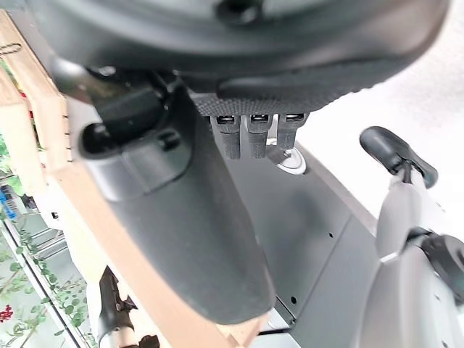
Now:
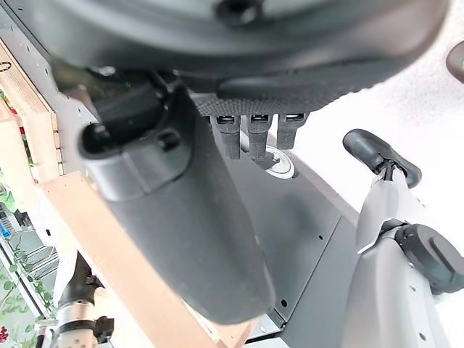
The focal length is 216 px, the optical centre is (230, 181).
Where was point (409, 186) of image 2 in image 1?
[427, 188]
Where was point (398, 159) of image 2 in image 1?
[416, 160]
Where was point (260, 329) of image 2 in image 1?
[269, 324]
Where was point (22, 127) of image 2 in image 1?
[31, 111]
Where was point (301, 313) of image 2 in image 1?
[310, 311]
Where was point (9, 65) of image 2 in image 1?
[18, 47]
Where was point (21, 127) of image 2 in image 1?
[30, 111]
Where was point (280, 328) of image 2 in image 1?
[290, 325]
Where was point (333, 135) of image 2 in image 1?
[349, 131]
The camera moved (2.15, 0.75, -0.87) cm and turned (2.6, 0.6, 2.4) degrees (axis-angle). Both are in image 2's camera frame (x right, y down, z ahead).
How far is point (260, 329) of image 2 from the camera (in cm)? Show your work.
In image 1: (269, 324)
Lens distortion: small
With the camera's turn undone = (269, 324) rotated by (-2.6, -0.6, -2.4) degrees = (274, 336)
Shift in x = 274 - 260 = 14 px
Pixels from centre = 274 - 230 = 44 px
Depth = (focal length * move right - pixels from centre * move ahead) / shift = (216 * 2.15 - 44 * (-0.87)) / 14 = (464.4 - (-38.28)) / 14 = 502.68 / 14 = 35.9 cm
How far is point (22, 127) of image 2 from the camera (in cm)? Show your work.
In image 1: (31, 111)
Lens distortion: small
With the camera's turn undone = (31, 111) rotated by (-2.6, -0.6, -2.4) degrees = (27, 129)
Shift in x = 27 - 22 = 5 px, too small to triangulate
Estimated depth: about 51.1 cm
